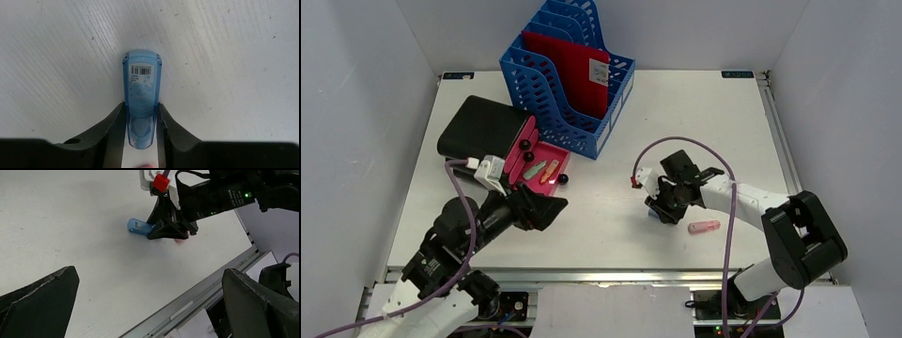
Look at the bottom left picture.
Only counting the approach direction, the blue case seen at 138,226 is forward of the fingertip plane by 25.1 centimetres.
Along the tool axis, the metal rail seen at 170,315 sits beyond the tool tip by 12.4 centimetres.
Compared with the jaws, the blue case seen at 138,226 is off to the left.
